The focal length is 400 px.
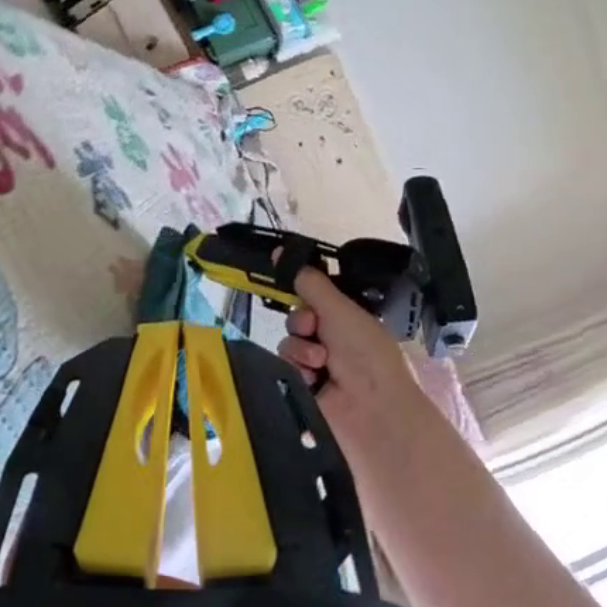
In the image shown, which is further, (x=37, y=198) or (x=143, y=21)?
(x=143, y=21)

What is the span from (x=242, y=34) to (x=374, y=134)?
127.9 cm

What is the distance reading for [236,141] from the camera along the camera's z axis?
2.291m

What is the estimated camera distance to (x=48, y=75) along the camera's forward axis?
16.33 inches

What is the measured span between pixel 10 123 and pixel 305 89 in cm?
300.9

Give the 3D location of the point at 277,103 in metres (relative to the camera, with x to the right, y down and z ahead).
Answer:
(-0.130, -1.531, 2.886)

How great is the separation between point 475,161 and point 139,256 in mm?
3451

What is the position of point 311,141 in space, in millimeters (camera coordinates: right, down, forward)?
(108, -1257, 3038)

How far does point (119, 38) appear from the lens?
6.361 ft

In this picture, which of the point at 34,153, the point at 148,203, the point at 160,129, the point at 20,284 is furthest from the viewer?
the point at 160,129

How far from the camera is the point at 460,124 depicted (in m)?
3.154

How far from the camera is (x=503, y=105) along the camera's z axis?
10.332ft

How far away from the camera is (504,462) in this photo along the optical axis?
2970 mm

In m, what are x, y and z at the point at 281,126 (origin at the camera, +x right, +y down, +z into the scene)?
(-0.113, -1.360, 2.942)

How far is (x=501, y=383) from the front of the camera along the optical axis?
3.305 metres

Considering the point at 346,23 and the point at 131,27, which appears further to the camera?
the point at 346,23

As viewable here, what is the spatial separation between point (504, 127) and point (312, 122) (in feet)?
5.683

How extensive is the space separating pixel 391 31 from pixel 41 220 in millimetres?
3457

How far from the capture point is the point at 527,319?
3836 millimetres

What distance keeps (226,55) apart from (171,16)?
52.9cm

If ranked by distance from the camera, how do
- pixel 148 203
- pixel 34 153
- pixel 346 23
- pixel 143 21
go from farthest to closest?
1. pixel 346 23
2. pixel 143 21
3. pixel 148 203
4. pixel 34 153

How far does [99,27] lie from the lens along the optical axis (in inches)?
74.56

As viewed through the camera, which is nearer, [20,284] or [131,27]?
[20,284]
